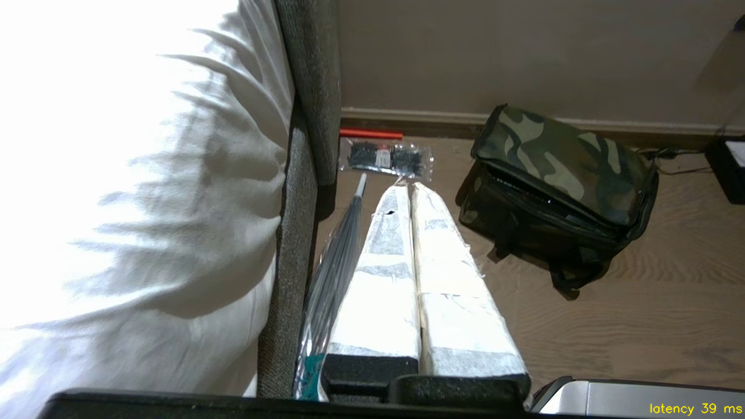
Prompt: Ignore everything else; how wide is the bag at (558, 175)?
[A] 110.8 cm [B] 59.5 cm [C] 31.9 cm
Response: C

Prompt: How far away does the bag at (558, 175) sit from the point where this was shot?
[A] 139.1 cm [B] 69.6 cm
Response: B

